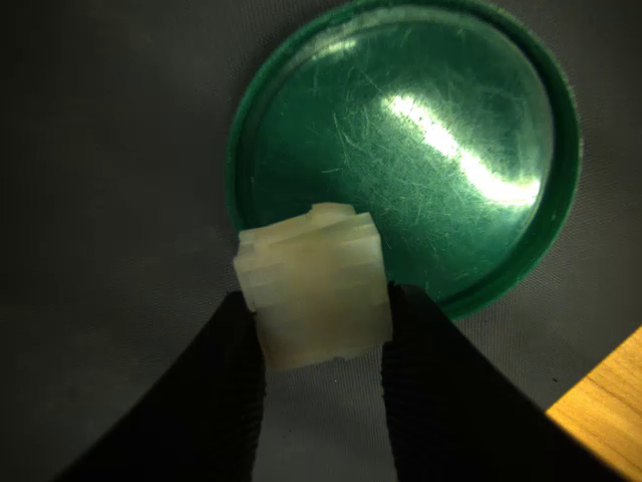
1. Estimate the camera's range to the surface at <424, 27>.
a) 7.7 cm b) 26.2 cm c) 4.2 cm d) 14.3 cm
d
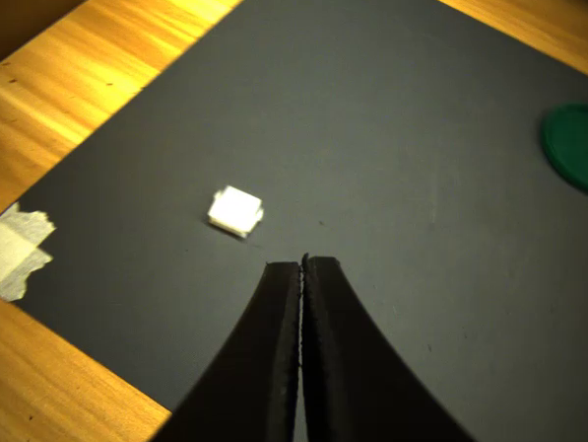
2. Estimate the camera's range to the surface at <489, 329>.
a) 4.8 cm b) 15.9 cm c) 8.7 cm d) 29.0 cm
d
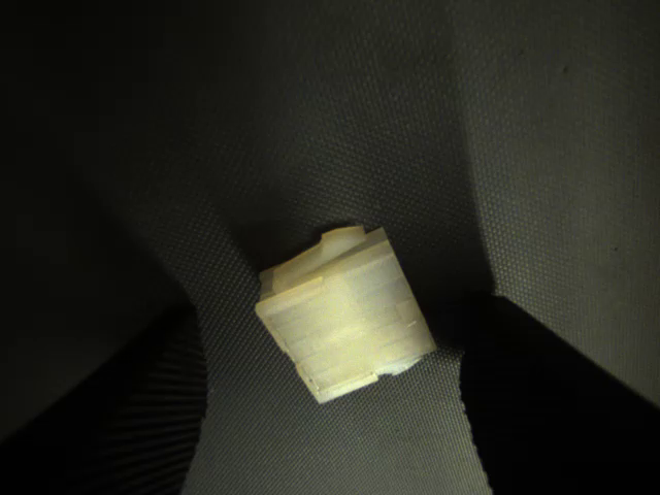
3. Estimate the camera's range to the surface at <120, 309>.
a) 11.7 cm b) 8.2 cm
a
